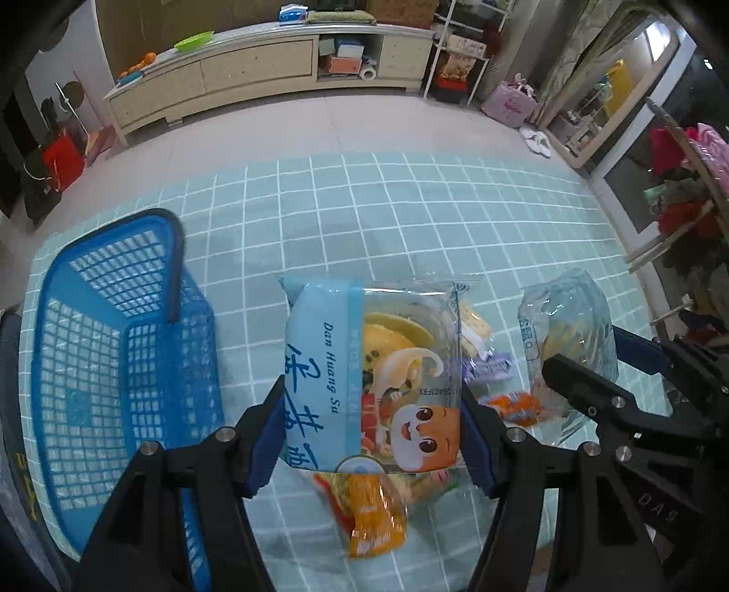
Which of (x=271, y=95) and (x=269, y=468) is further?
(x=271, y=95)

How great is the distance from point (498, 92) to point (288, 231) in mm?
1533

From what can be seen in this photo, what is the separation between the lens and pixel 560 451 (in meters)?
0.063

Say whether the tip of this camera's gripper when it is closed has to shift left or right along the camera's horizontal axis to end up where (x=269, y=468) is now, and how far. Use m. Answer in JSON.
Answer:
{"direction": "left", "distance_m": 0.032}

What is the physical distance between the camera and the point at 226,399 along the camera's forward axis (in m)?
0.213

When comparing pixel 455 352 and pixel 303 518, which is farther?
pixel 303 518

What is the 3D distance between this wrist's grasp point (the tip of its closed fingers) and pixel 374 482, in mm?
114

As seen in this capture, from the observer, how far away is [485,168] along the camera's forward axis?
1.173ft

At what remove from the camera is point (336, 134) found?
96.4 centimetres

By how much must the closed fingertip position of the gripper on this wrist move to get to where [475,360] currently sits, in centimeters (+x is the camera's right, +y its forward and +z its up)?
(9.3, 9.9, -1.4)

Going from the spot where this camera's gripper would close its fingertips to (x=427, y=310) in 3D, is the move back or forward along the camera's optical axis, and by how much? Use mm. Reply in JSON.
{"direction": "back", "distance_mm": 24}

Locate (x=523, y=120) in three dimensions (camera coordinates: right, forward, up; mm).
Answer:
(890, 1177, 1062)

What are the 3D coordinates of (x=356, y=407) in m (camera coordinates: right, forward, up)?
(-0.004, 0.095, -0.036)

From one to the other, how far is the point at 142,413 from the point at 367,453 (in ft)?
0.791

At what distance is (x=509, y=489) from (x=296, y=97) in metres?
1.491

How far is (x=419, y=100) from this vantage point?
1.158 meters

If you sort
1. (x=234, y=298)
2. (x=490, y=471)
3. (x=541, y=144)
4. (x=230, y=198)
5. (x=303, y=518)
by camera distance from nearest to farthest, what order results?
(x=490, y=471) < (x=303, y=518) < (x=234, y=298) < (x=230, y=198) < (x=541, y=144)

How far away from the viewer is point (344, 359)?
9.9 cm

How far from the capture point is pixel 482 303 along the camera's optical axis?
0.273 metres

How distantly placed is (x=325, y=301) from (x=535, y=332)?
100 millimetres

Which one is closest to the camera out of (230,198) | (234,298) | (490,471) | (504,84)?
(490,471)

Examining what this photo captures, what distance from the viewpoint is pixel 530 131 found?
47.06 inches

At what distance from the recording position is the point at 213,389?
0.208m

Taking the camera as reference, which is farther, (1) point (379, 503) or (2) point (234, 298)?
(2) point (234, 298)

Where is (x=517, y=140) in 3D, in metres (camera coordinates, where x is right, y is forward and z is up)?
(0.804, 1.177, 0.897)

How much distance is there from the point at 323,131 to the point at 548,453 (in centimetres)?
118.8

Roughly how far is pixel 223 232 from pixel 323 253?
0.387 feet
